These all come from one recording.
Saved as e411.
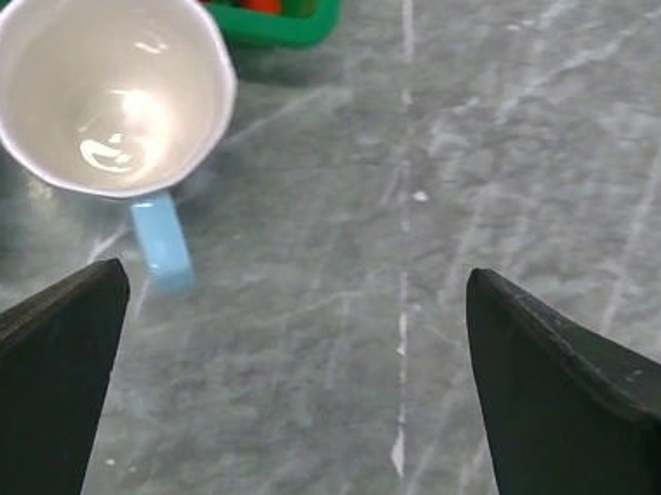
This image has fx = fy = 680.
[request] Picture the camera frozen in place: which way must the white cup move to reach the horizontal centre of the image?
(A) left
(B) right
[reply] B
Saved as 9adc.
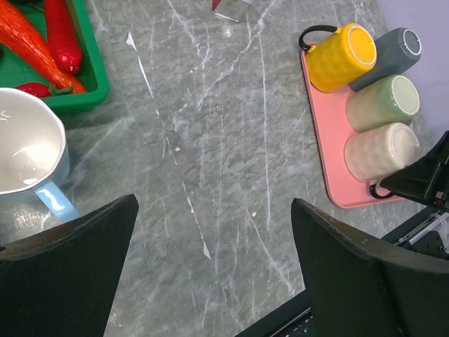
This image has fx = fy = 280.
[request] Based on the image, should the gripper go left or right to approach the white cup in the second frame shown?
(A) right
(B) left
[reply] A
